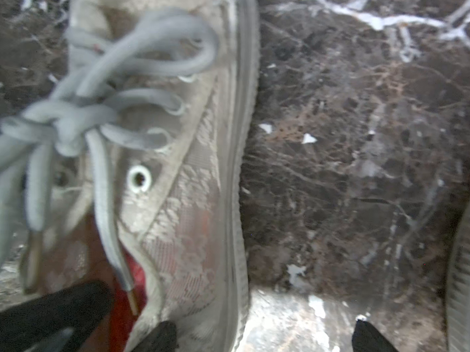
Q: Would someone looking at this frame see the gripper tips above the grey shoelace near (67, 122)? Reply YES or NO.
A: NO
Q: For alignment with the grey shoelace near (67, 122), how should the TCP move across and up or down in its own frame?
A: 0.067 m to the left; 0.076 m up
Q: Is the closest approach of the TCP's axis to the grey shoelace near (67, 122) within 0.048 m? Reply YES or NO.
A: NO
